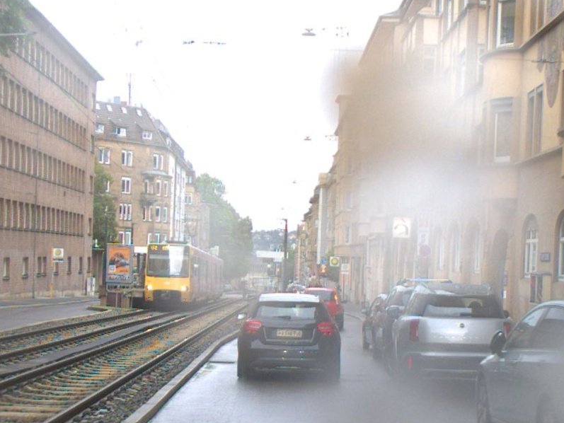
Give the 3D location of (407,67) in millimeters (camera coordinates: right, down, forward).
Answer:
(7147, -7775, 65543)

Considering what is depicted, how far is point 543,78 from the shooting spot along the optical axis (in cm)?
3073

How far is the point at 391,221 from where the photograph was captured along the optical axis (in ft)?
237

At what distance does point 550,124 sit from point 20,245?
4731 centimetres

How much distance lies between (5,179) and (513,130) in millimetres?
40420

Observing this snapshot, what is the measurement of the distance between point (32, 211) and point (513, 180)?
48.2m

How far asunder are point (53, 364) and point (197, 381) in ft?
14.4

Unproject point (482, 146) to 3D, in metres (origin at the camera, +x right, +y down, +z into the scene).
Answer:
(6.15, -1.88, 35.01)

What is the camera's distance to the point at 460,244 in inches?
1768

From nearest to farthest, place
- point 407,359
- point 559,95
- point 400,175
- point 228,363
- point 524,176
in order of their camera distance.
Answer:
point 407,359
point 228,363
point 559,95
point 524,176
point 400,175

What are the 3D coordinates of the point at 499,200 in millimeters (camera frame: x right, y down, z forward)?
(6720, -315, 35224)

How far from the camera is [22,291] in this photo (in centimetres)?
7213

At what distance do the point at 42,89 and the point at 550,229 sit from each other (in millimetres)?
53320

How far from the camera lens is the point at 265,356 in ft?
60.7

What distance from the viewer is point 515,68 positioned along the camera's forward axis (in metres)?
33.4

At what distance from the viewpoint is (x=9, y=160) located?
226 ft

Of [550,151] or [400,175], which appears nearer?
[550,151]

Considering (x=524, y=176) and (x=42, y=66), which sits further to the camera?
(x=42, y=66)

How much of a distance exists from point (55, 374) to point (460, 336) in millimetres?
6938

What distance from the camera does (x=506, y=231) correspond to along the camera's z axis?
119 feet

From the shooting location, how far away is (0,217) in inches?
2643

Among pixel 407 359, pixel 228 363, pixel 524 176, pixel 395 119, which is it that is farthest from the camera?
pixel 395 119
